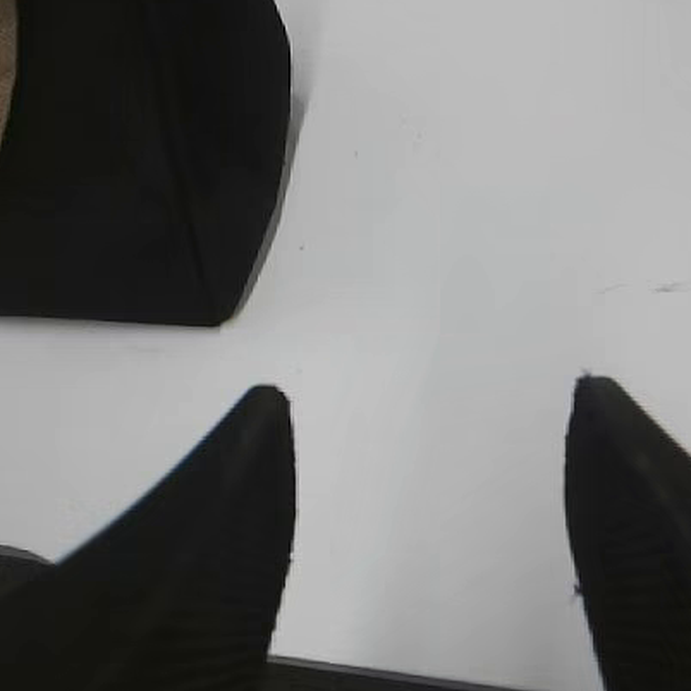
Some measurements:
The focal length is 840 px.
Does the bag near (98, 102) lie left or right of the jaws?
Left

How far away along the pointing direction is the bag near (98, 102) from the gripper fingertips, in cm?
19.8 centimetres

